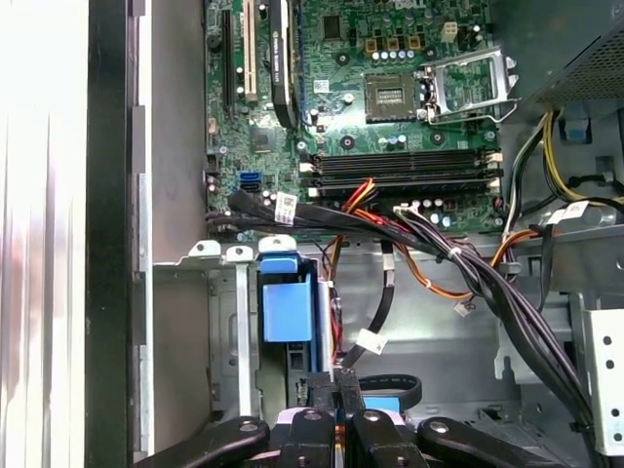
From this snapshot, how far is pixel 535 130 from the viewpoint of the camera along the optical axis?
0.32m

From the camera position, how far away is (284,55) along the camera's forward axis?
0.853ft

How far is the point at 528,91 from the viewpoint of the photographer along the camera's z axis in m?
0.28

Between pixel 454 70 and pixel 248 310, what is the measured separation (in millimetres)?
269

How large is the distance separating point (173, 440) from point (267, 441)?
0.15 m

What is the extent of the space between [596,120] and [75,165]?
0.46 metres

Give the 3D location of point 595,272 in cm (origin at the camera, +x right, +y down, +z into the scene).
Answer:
(15.5, 1.9, 20.9)

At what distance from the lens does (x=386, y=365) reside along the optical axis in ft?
1.05

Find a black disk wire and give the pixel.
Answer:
[382, 309]

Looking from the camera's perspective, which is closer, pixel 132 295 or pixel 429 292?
pixel 132 295

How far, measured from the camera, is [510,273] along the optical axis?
0.28 metres

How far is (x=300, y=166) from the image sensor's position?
30.3 centimetres

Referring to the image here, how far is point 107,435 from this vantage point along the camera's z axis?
15.8 cm

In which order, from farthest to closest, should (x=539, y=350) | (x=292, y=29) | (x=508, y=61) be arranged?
(x=508, y=61)
(x=292, y=29)
(x=539, y=350)

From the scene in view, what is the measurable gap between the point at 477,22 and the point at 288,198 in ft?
0.77

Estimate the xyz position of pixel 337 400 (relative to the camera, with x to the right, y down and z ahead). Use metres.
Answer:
(0.010, 0.059, 0.141)

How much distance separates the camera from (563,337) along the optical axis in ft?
0.99

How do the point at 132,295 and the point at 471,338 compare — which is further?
the point at 471,338
